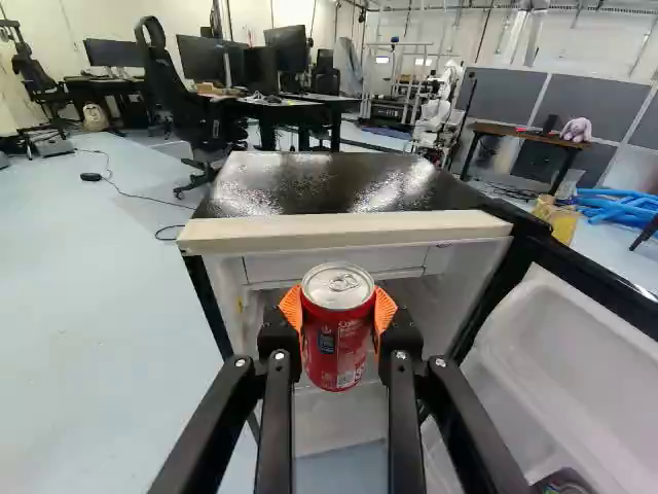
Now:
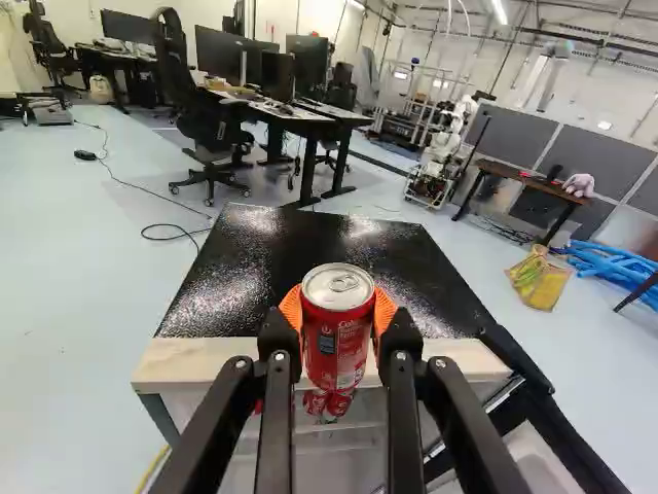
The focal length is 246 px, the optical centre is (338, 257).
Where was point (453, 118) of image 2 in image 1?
[440, 84]
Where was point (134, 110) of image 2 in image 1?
[129, 132]
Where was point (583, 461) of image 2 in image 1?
[590, 273]
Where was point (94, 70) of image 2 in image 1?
[85, 100]
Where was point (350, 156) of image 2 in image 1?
[343, 145]
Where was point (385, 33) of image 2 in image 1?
[360, 20]
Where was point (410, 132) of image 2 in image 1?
[400, 112]
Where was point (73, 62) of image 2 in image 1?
[65, 95]
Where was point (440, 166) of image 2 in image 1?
[434, 135]
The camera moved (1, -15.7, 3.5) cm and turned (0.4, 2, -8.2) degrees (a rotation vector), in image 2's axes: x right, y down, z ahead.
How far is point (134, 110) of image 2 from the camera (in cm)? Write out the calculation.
In image 1: (129, 132)
Lens distortion: small
Corrected for the turn = (129, 132) rotated by (-0.4, -2, 8.2) degrees = (135, 101)
Parallax in y = 101 - 110 = -9 px, too small to triangulate
Depth ~ 388.7 cm
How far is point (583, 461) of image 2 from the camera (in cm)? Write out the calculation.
In image 1: (590, 273)
Lens distortion: too large to triangulate
Depth ~ 24.7 cm
